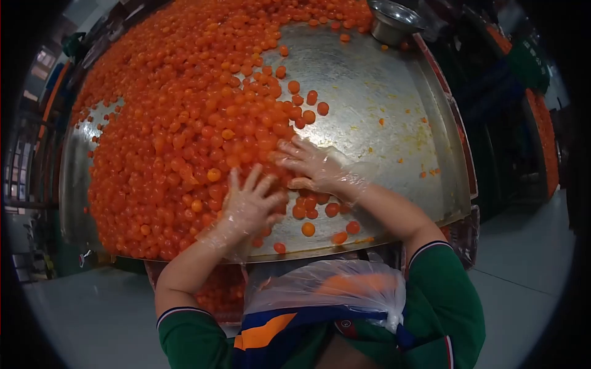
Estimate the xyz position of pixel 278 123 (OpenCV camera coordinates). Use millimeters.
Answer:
(-33, -146, 422)

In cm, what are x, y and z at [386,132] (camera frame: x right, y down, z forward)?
(24.3, -13.9, 43.1)

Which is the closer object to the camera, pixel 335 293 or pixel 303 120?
pixel 335 293

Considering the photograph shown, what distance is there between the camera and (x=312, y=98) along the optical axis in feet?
1.427

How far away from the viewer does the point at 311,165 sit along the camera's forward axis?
1.214 feet

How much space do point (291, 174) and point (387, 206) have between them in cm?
20.4

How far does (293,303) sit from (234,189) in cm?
25.1

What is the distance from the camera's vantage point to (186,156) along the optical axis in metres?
0.386

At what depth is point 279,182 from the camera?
1.308 ft

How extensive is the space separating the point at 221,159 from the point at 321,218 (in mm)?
261

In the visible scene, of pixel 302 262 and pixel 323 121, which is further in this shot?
pixel 323 121

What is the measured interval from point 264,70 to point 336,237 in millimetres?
465

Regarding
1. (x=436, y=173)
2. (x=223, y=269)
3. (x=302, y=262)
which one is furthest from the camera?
(x=223, y=269)

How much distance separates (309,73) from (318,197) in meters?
0.344

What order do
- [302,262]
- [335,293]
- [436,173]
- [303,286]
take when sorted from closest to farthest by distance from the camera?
[335,293] < [303,286] < [302,262] < [436,173]

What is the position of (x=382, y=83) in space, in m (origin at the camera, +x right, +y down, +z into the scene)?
(0.261, -0.300, 0.443)

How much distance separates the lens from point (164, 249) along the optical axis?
1.292 ft

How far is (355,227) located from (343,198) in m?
0.077

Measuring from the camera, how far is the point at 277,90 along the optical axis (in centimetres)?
45.0

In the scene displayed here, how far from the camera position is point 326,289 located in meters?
0.203

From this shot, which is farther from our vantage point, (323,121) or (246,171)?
(323,121)

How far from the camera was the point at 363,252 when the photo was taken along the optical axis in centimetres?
42.8

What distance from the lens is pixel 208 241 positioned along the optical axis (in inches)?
12.39
